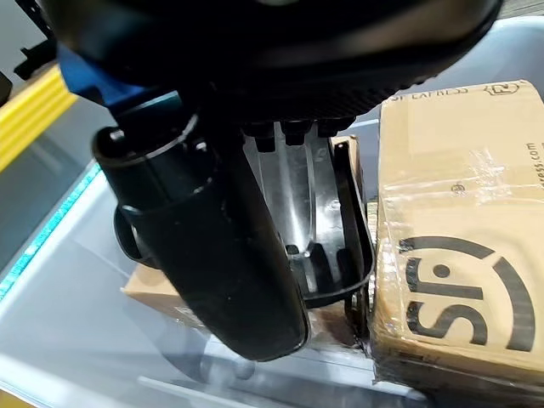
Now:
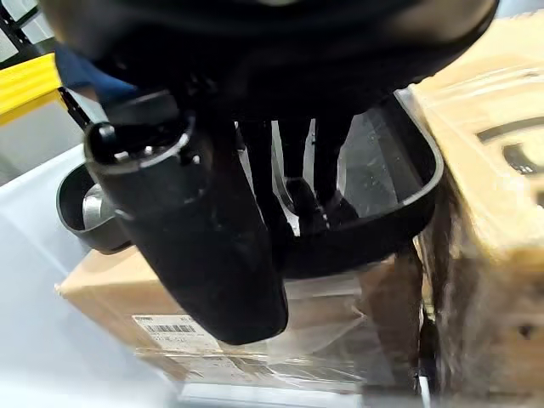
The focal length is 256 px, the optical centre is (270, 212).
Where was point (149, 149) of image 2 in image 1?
moved
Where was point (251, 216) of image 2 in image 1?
on the gripper
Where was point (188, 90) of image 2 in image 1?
on the gripper
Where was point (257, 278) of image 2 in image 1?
on the gripper
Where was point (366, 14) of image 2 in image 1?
on the gripper
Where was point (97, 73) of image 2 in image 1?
on the gripper
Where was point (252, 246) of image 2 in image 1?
on the gripper
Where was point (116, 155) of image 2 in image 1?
on the gripper
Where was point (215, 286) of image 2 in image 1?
on the gripper
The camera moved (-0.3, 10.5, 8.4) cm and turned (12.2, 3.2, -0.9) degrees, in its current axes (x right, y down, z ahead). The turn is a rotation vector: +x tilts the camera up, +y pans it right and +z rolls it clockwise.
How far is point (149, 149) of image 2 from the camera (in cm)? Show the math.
Match in image 1: it moved, so can't triangulate
Depth by eye ≈ 5.5 cm
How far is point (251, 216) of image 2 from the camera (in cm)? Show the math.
Match in image 1: it moves with the camera, so can't triangulate
Depth by eye ≈ 6.9 cm
